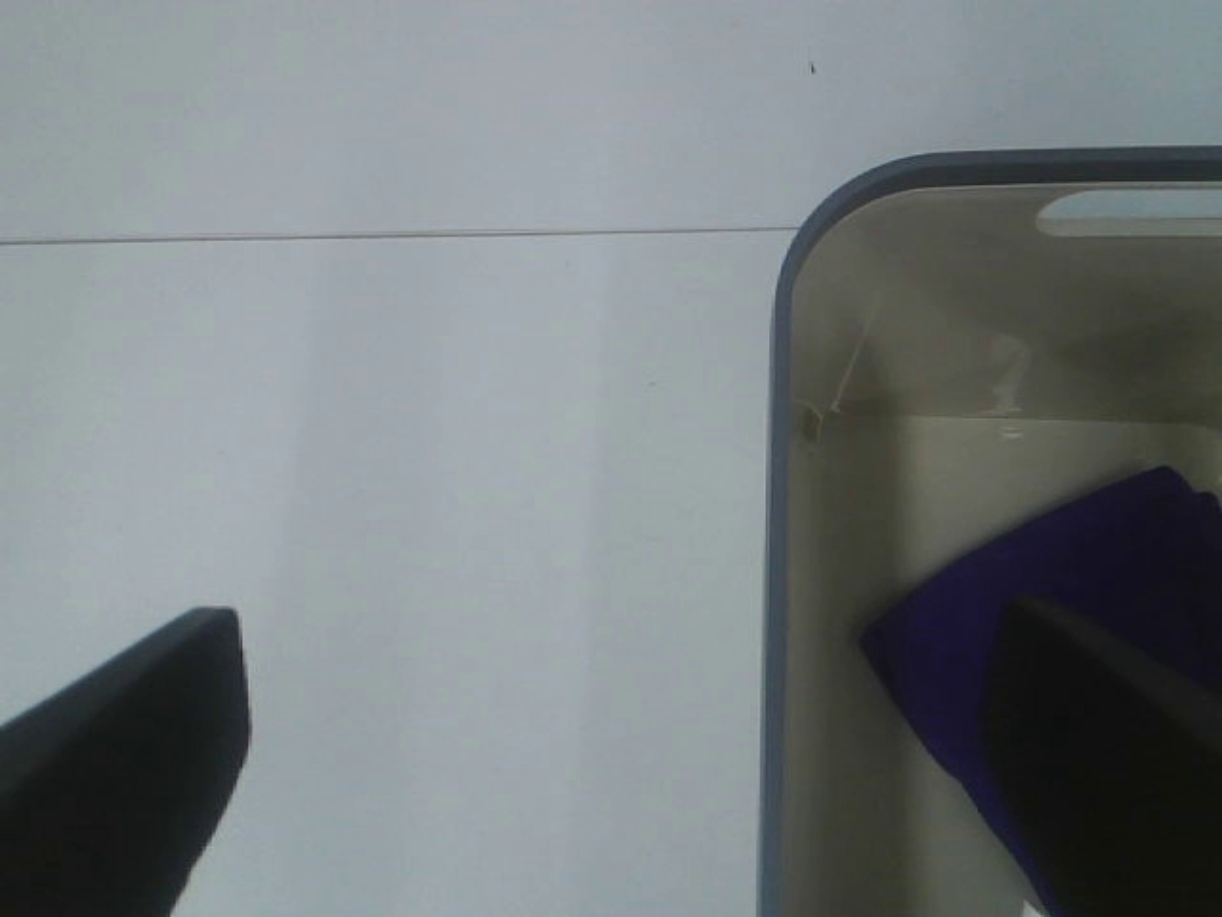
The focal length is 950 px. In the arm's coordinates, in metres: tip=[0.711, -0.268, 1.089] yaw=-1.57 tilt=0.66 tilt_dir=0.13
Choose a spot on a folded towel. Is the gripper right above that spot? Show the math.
Folded towel: pixel (1070, 583)
Spot straight below the gripper: (660, 700)
Gap right in the picture ≈ 0.185 m
Gap up in the picture ≈ 0.053 m
Picture right, in the arm's axes = (cos(yaw), sin(yaw)) = (cos(-1.57), sin(-1.57)) = (0.001, -1.000)
Picture up, in the arm's axes = (-sin(yaw), cos(yaw)) = (1.000, 0.001)
Move = gap right × picture right + gap up × picture up = 0.185 × (0.001, -1.000) + 0.053 × (1.000, 0.001) = (0.053, -0.185) m
Goal = tip + move = (0.711, -0.268) + (0.053, -0.185) = (0.764, -0.453) m
Length of the move = √(0.053² + (-0.185)²) = 0.192 m
Lined up (within 0.02 m)? 0.192 ≥ 0.02, so no
